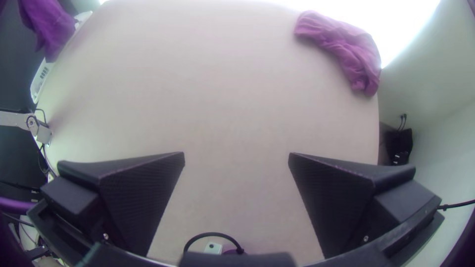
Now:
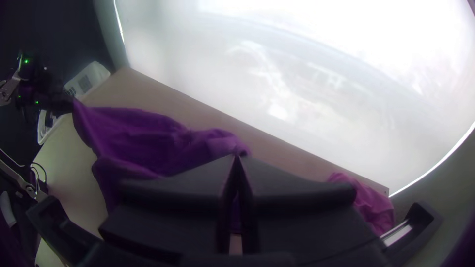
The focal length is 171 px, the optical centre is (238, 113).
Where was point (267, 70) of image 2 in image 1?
out of view
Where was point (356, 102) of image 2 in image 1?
out of view
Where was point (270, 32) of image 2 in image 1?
out of view
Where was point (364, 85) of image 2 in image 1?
out of view
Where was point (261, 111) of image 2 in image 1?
out of view
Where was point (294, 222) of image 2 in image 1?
on the gripper
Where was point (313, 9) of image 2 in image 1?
out of view
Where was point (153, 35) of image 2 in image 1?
out of view
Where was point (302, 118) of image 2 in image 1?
out of view
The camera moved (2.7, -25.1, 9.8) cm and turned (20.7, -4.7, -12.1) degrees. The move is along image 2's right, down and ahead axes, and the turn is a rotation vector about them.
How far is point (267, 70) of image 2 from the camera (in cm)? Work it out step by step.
In image 1: out of view, so can't triangulate
Estimated depth ~ 60.7 cm
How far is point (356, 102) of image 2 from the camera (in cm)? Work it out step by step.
In image 1: out of view, so can't triangulate
Estimated depth ~ 48.5 cm
